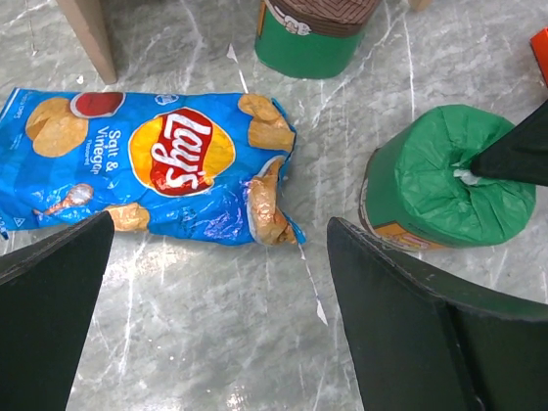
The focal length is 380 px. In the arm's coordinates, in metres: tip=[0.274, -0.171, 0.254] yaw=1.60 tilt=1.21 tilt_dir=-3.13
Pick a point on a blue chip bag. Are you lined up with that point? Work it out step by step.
Blue chip bag: pixel (177, 165)
Going straight down, the gripper lands at: (217, 275)
Error right in the picture ≈ -0.037 m
Error up in the picture ≈ 0.087 m
Picture right, in the arm's axes = (cos(yaw), sin(yaw)) = (cos(1.60), sin(1.60)) = (-0.029, 1.000)
Picture up, in the arm's axes = (-sin(yaw), cos(yaw)) = (-1.000, -0.029)
Move = error right * picture right + error up * picture up = -0.037 * (-0.029, 1.000) + 0.087 * (-1.000, -0.029) = (-0.086, -0.040) m
Goal = tip + move = (0.274, -0.171) + (-0.086, -0.040) = (0.188, -0.211) m
Distance to move = sqrt((-0.086)^2 + (-0.040)^2) = 0.095 m
Lined up (within 0.02 m)? 0.095 >= 0.02, so no
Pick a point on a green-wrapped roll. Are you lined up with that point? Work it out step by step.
Green-wrapped roll: pixel (423, 200)
Going straight down, the gripper lands at: (217, 275)
Error right in the picture ≈ 0.153 m
Error up in the picture ≈ 0.049 m
Picture right, in the arm's axes = (cos(yaw), sin(yaw)) = (cos(1.60), sin(1.60)) = (-0.029, 1.000)
Picture up, in the arm's axes = (-sin(yaw), cos(yaw)) = (-1.000, -0.029)
Move = error right * picture right + error up * picture up = 0.153 * (-0.029, 1.000) + 0.049 * (-1.000, -0.029) = (-0.053, 0.152) m
Goal = tip + move = (0.274, -0.171) + (-0.053, 0.152) = (0.221, -0.019) m
Distance to move = sqrt((-0.053)^2 + 0.152^2) = 0.161 m
Lined up (within 0.02 m)? 0.161 >= 0.02, so no
